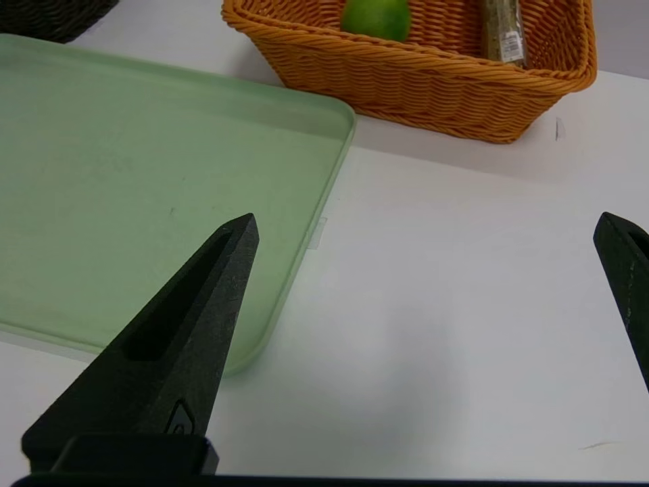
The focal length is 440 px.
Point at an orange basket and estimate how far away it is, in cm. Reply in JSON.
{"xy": [424, 74], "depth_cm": 33.8}
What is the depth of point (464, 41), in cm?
46.8
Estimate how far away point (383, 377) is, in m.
0.26
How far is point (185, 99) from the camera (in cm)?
40.3
